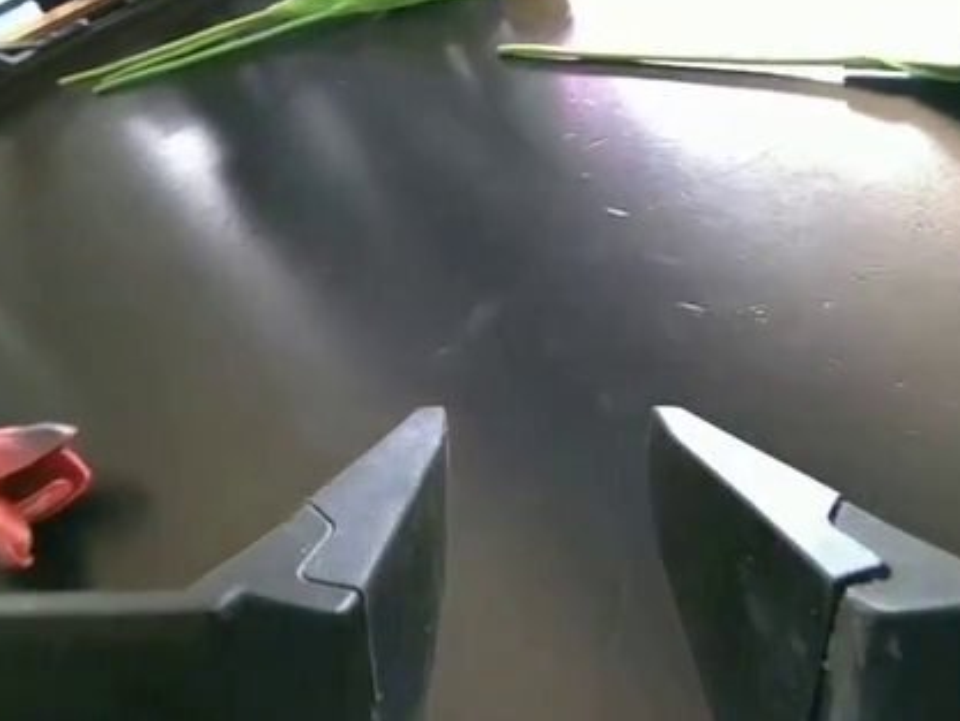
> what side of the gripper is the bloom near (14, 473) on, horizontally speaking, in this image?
Left
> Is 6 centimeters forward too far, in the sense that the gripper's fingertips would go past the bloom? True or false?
False
